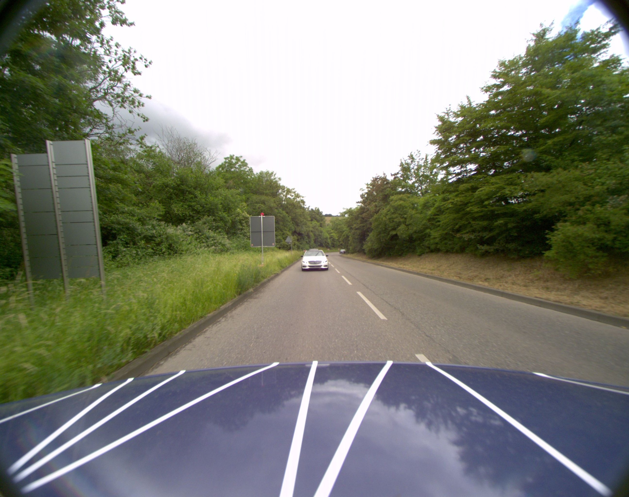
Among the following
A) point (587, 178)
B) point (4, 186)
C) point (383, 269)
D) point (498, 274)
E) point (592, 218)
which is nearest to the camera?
point (4, 186)

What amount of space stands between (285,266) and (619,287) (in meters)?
14.7

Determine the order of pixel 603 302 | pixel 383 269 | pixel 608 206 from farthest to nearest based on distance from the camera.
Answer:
1. pixel 383 269
2. pixel 608 206
3. pixel 603 302

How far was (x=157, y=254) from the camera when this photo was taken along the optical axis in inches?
516

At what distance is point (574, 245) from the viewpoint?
18.9ft

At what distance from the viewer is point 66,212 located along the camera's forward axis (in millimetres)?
4000

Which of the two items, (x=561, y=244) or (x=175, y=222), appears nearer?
(x=561, y=244)

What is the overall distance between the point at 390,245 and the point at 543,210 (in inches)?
558

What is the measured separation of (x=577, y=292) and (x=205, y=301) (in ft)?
31.5

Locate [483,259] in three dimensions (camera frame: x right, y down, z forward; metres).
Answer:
(8.14, 0.42, 10.75)

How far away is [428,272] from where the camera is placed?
470 inches

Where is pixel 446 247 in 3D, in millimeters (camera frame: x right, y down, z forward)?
(7962, -202, 13478)

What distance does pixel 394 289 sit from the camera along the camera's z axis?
836 centimetres

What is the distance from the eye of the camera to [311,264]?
14.9 metres

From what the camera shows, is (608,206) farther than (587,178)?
No

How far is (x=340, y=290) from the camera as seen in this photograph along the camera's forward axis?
8.57 m

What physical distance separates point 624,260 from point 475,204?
4.31 m

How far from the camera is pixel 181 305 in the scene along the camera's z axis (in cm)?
440

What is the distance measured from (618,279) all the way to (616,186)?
2542 millimetres

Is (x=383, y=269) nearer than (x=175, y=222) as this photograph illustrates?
Yes

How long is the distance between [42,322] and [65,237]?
1.48 meters

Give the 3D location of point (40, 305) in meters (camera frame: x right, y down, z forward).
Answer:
(-5.71, 1.12, 4.58)

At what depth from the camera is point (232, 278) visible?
6987 mm
